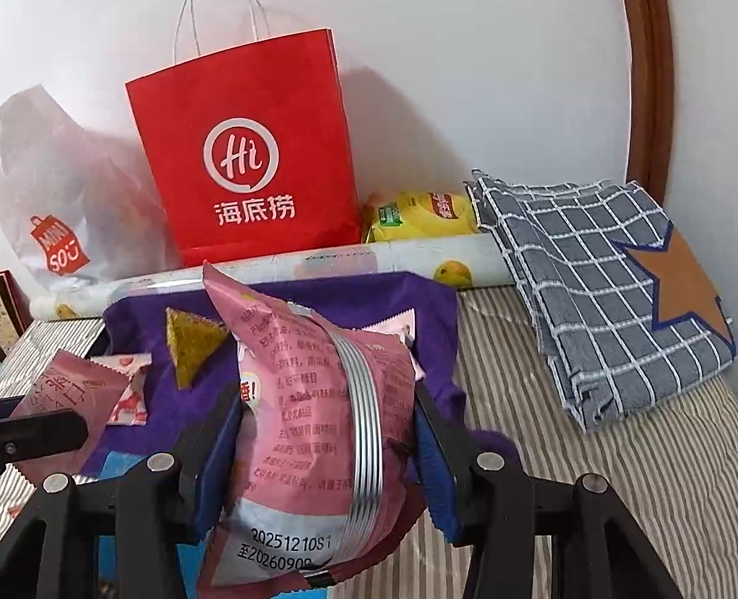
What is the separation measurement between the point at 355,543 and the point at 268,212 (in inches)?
14.33

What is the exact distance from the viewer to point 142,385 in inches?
11.35

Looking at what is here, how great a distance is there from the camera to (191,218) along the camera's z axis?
39.3 centimetres

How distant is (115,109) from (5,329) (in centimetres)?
62.3

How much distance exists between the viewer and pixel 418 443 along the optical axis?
0.099m

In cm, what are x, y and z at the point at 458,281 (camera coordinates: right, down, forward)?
(9.2, -1.9, 37.3)

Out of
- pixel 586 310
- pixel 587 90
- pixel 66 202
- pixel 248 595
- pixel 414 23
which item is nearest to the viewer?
pixel 248 595

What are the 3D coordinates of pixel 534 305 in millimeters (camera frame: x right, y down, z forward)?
(149, 5, 310)

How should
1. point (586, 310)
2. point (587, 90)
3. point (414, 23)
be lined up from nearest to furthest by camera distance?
point (586, 310) → point (414, 23) → point (587, 90)

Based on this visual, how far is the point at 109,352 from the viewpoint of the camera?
1.008ft

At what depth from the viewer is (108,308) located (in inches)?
13.54

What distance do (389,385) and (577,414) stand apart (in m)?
0.216

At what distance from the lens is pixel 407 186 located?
1.646ft

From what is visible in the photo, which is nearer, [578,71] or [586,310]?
[586,310]

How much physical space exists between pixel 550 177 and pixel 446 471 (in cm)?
53.8

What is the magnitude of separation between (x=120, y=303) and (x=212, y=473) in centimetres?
37.6

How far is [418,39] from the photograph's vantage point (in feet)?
1.265

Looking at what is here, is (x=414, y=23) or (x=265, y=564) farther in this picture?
(x=414, y=23)

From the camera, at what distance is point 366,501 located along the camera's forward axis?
0.081 m

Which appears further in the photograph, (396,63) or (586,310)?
(396,63)

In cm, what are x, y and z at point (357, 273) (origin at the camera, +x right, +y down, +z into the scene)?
(-1.1, -2.5, 36.6)

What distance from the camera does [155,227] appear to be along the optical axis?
422 millimetres

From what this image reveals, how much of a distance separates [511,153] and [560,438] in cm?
39.3
